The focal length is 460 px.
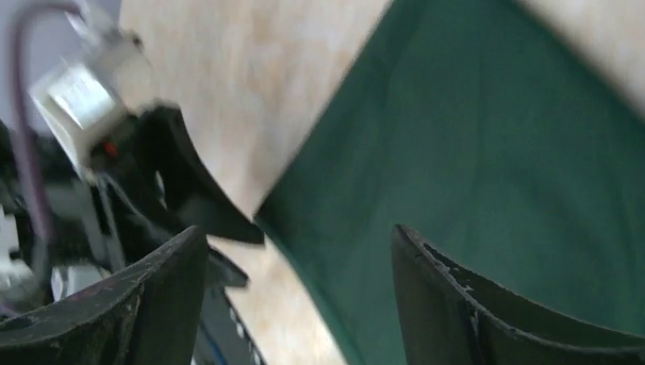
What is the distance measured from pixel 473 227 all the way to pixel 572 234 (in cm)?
4.9

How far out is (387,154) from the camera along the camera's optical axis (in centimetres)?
28.6

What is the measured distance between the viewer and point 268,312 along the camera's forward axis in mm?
407

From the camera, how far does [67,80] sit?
239 millimetres

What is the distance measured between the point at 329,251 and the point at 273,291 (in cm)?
9.1

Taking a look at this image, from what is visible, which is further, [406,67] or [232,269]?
[232,269]

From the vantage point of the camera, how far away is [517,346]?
0.206 feet

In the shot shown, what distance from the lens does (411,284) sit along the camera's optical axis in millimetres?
122

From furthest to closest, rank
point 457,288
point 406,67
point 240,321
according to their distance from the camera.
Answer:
1. point 240,321
2. point 406,67
3. point 457,288

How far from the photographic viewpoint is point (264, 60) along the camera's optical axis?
1.228ft

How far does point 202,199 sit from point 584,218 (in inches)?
9.14

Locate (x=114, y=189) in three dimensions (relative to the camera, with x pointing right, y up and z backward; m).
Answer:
(-0.121, -0.004, -0.263)

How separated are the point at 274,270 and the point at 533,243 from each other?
0.744ft

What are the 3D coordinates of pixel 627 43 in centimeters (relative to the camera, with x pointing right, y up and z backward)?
(12.3, 5.6, -18.6)

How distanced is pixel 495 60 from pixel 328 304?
0.672 ft

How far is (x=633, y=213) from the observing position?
19.0cm

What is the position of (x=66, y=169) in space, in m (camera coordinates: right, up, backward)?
(-0.160, 0.008, -0.282)

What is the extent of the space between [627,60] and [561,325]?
0.520ft

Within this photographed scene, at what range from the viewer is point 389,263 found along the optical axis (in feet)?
0.962

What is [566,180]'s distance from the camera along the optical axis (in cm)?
20.9

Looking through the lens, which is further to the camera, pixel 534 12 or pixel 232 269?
pixel 232 269

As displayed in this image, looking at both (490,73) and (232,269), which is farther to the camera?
(232,269)

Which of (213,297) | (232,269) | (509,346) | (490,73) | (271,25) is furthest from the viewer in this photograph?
(213,297)
